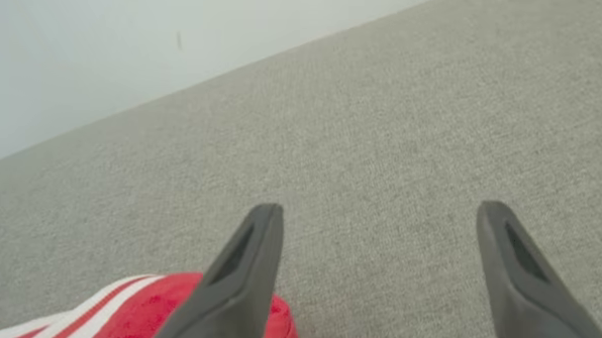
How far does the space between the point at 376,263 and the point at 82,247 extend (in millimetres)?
159

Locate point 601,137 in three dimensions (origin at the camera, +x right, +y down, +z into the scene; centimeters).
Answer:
(12.3, -1.4, 18.6)

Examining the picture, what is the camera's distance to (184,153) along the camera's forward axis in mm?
308

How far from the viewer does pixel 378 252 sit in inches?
7.42

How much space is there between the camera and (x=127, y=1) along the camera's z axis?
542 millimetres

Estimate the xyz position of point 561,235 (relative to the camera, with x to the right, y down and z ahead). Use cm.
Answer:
(9.2, 2.3, 16.1)

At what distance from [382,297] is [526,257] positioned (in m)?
0.092

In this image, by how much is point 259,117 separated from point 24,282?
147 mm

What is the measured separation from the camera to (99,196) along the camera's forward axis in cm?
30.7

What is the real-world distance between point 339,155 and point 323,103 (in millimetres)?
60

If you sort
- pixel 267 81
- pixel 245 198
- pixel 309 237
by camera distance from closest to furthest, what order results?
pixel 309 237, pixel 245 198, pixel 267 81

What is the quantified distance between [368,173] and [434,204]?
4.1 centimetres

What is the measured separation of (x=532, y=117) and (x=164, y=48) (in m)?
0.442

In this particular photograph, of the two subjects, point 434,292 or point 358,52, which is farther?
point 358,52

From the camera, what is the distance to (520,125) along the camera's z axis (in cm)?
21.0

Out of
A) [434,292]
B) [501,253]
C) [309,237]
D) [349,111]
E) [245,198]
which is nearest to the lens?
[501,253]

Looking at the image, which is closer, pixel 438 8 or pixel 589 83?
pixel 589 83

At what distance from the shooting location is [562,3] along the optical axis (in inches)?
11.50

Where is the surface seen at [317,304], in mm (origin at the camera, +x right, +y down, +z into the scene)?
(6, 50, 182)

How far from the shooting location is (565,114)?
0.673 feet

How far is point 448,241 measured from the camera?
17.8 cm

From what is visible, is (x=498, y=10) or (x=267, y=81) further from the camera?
(x=267, y=81)

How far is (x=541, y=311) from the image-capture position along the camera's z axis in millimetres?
74
